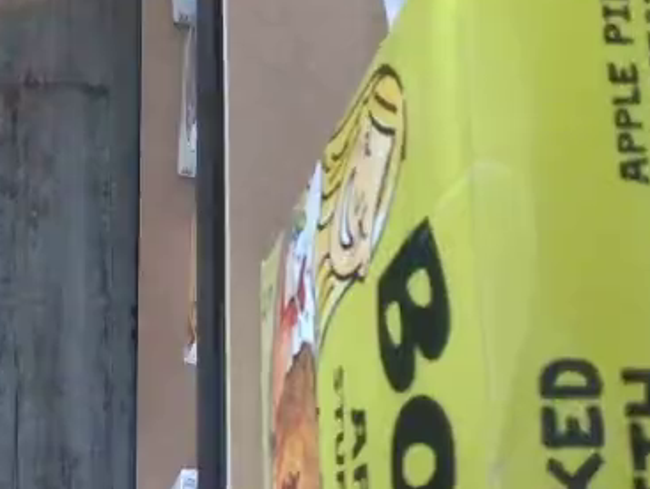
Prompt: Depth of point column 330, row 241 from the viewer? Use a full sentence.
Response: Along the camera's viewing axis, point column 330, row 241 is 202 mm out.

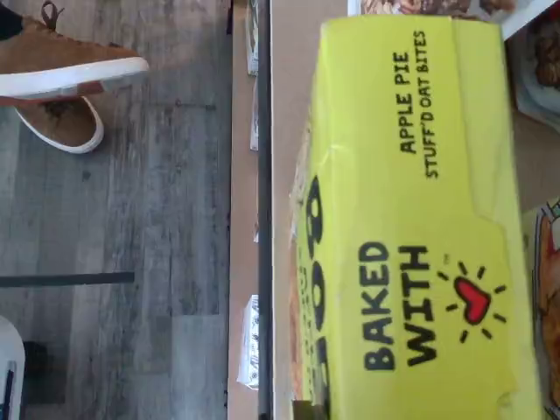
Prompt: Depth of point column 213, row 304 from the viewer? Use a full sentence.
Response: Along the camera's viewing axis, point column 213, row 304 is 980 mm out.

